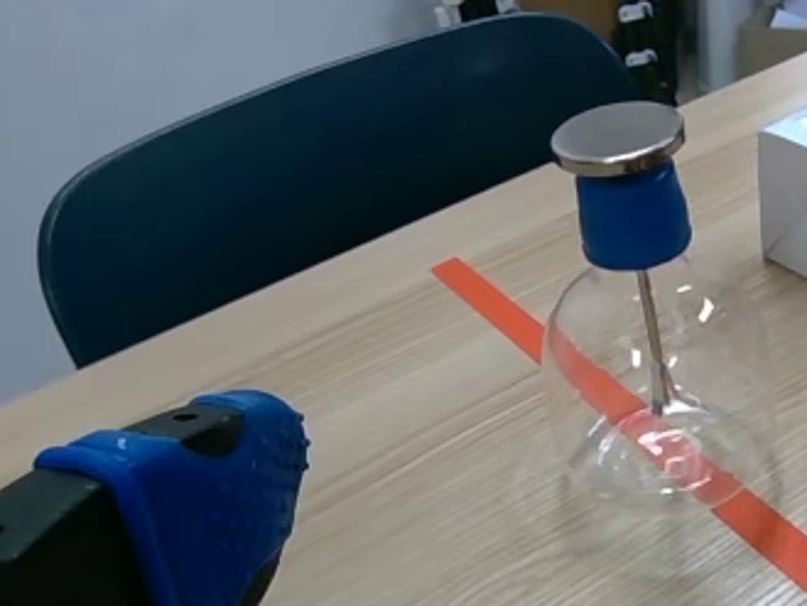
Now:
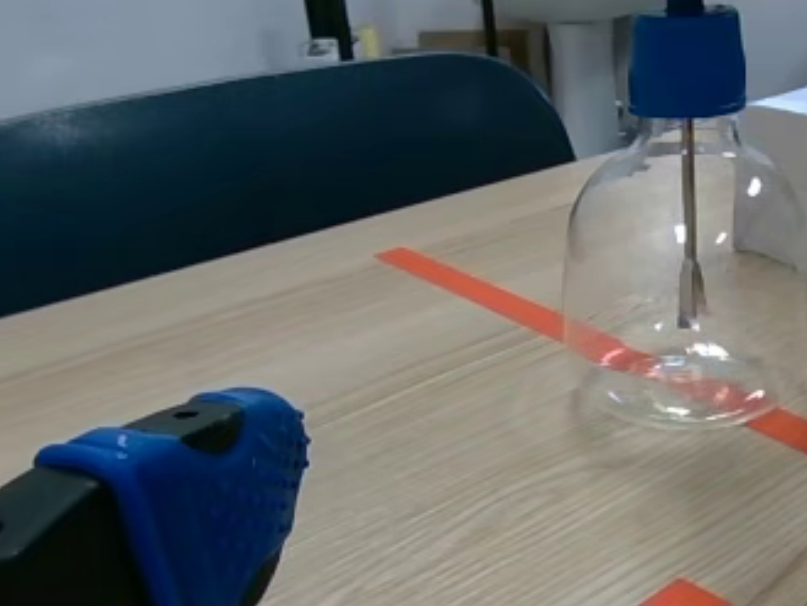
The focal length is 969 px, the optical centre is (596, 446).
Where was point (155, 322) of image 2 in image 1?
[239, 358]
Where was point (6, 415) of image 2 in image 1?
hidden
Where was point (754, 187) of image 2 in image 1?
[705, 313]
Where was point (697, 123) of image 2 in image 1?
[650, 271]
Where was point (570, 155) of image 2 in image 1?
hidden
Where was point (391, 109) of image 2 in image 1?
[454, 92]
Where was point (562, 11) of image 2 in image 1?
out of view
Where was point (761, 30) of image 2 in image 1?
out of view
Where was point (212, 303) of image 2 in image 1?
[286, 333]
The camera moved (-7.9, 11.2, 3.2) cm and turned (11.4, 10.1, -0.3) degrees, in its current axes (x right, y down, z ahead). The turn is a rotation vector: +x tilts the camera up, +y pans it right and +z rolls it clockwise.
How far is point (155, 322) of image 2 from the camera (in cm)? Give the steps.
Match in image 1: (239, 358)
Lens distortion: small
Without the rotation = (239, 358) rotated by (-11.4, -10.1, 0.3) degrees = (28, 550)
Shift in y = 550 - 322 = 228 px
Pixels from centre = 550 - 446 = 104 px
Depth = (focal length · move down - pixels from centre · move ahead) / shift = (969 · 11.2 - 104 · 3.2) / 228 = (10852.8 - 332.8) / 228 = 10520 / 228 = 46.1 cm
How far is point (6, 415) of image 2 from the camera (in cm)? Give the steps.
Match in image 1: hidden, so can't triangulate
Depth ≈ 38.3 cm
